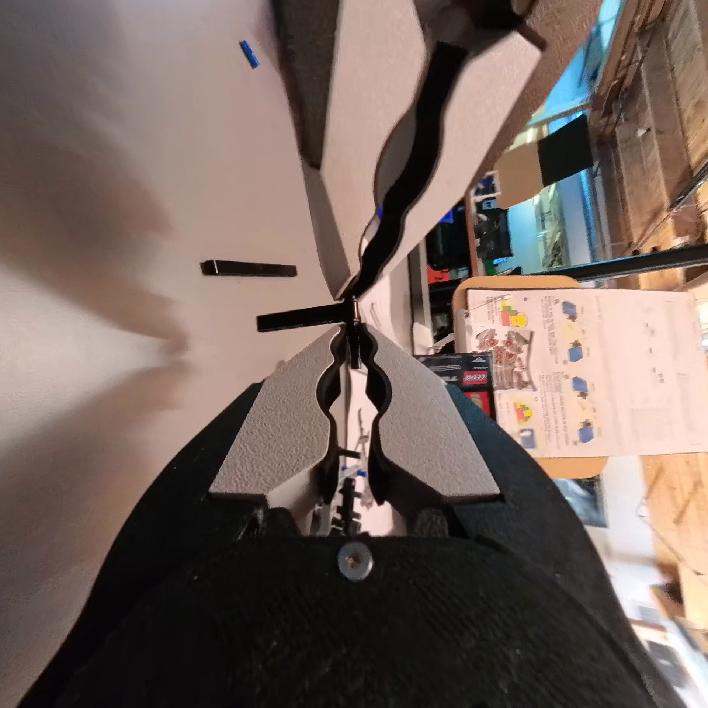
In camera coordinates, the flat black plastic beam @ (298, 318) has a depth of 146mm.
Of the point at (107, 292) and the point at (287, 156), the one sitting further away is the point at (287, 156).
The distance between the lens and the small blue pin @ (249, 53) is 225mm.
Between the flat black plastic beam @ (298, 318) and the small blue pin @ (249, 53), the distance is 231mm.
